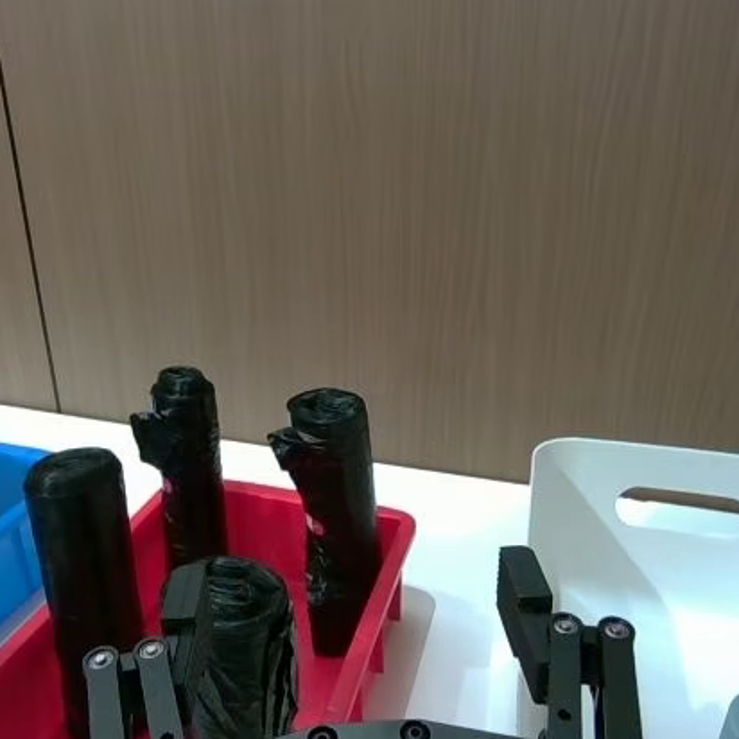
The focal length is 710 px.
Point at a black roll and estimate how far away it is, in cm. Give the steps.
Pixel: (76, 494)
Endpoints: (47, 601), (136, 588)
Size in the image = √((136 - 47)² + (601 - 588)²) = 90 px
Real size ≈ 4.2 cm
Distance from the camera = focal length · real size / size in the image = 710 · 4.2 / 90 = 33.1 cm
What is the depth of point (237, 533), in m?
0.499
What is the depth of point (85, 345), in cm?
72.5
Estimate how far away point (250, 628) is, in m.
0.236
